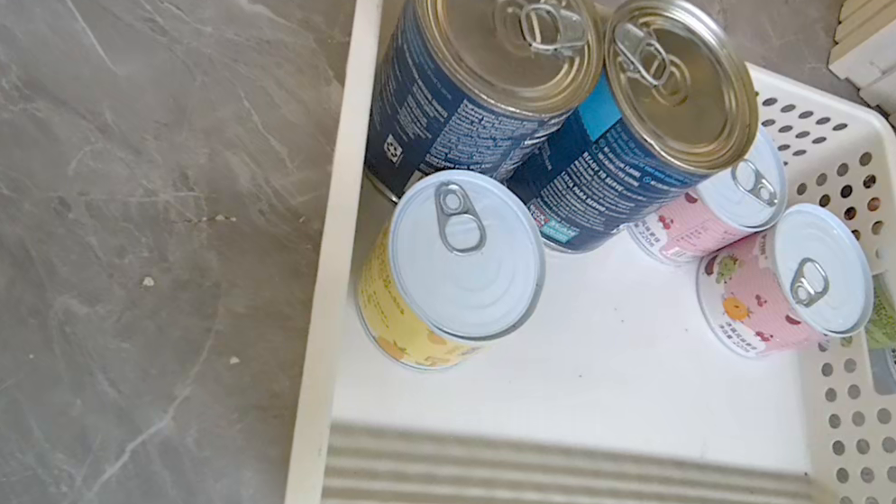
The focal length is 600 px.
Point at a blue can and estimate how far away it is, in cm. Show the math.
Position in the image: (489, 68)
Edge pixels: (391, 39), (570, 111)
Apparent size = √((570 − 391)² + (111 − 39)²) = 193 px
Physical size ≈ 7.8 cm
Distance = focal length × physical size / apparent size = 600 × 7.8 / 193 = 24.2 cm
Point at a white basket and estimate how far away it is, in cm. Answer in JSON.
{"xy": [567, 462], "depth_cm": 32.3}
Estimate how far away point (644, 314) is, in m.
0.370
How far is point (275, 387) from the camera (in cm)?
28.1
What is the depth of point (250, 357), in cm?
28.0
